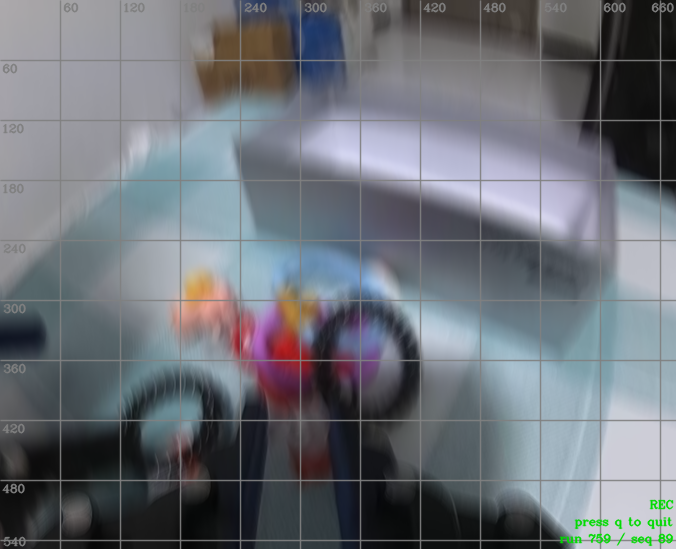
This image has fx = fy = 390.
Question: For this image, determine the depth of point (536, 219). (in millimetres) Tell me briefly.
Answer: That's 224 mm.

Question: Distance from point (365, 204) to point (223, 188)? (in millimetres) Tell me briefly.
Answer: ~143 mm

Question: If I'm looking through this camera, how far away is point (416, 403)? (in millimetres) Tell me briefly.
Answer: Around 155 mm.

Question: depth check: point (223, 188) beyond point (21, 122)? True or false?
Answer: false

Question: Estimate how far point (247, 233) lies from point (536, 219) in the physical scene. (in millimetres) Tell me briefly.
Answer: roughly 181 mm

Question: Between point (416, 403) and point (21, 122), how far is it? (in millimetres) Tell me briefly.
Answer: It's about 1026 mm.

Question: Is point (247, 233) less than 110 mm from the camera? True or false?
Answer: false

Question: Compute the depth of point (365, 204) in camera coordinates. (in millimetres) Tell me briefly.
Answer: It's about 169 mm away.

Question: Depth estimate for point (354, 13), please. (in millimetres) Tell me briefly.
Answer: 1267 mm from the camera.

